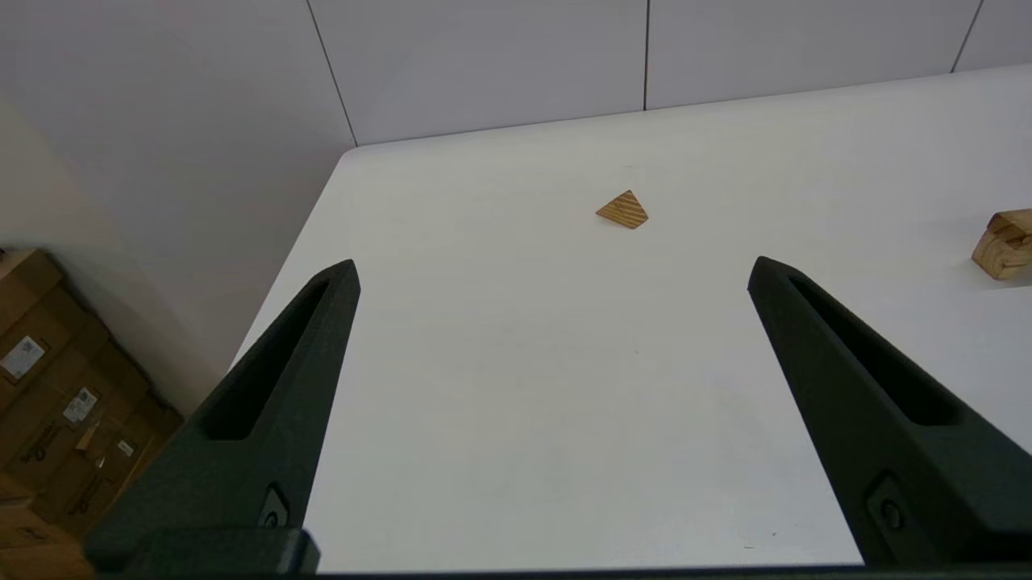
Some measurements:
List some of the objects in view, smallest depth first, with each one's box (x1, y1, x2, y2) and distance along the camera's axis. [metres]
wooden triangle block: [597, 190, 648, 230], 0.521 m
brown cardboard box: [0, 250, 61, 334], 0.856 m
brown cardboard box: [0, 316, 108, 500], 0.906 m
brown cardboard box: [2, 342, 147, 491], 1.029 m

